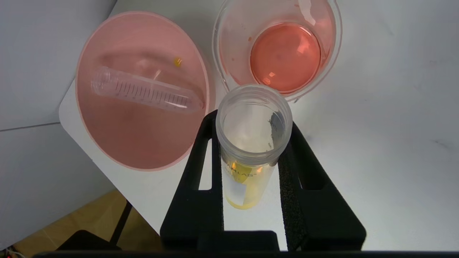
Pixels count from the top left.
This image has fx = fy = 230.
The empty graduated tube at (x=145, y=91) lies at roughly 25 centimeters from the camera.
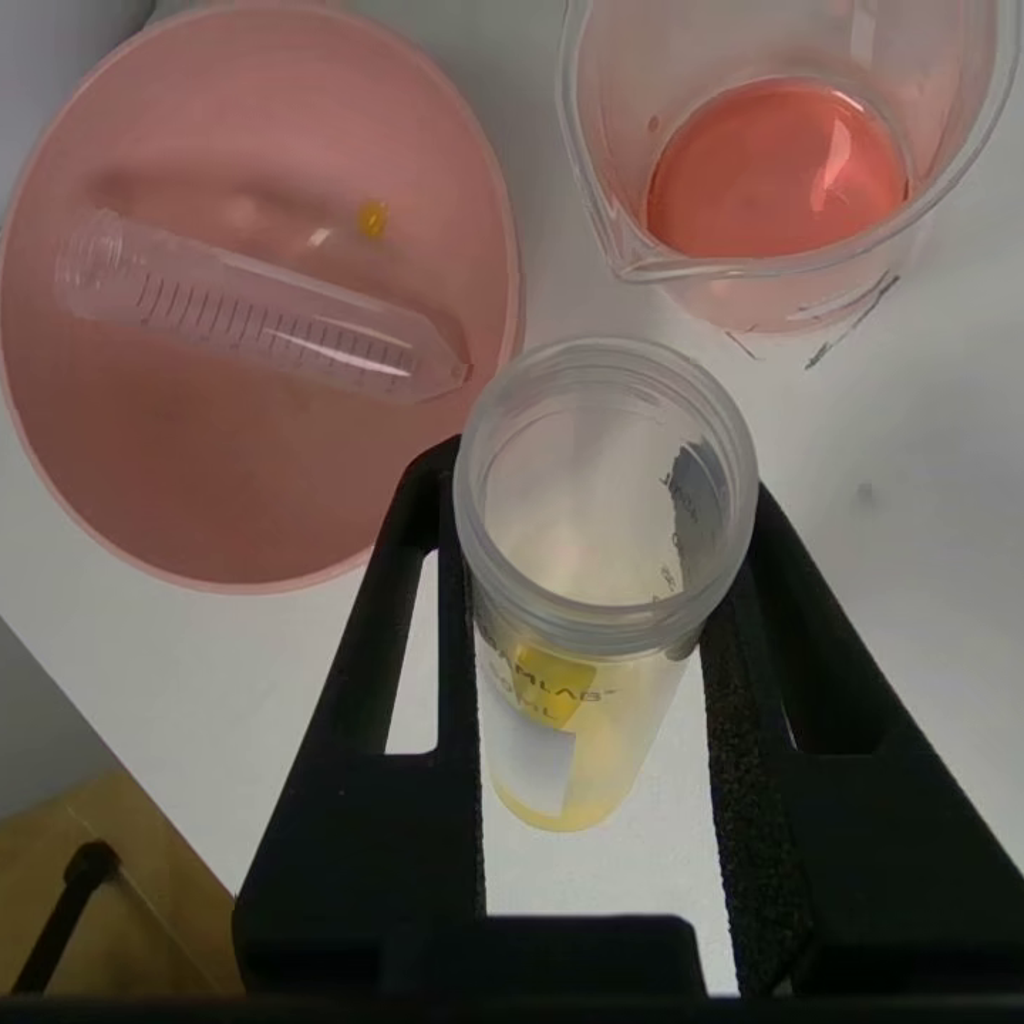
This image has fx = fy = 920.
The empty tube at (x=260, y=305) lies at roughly 27 centimeters from the camera.
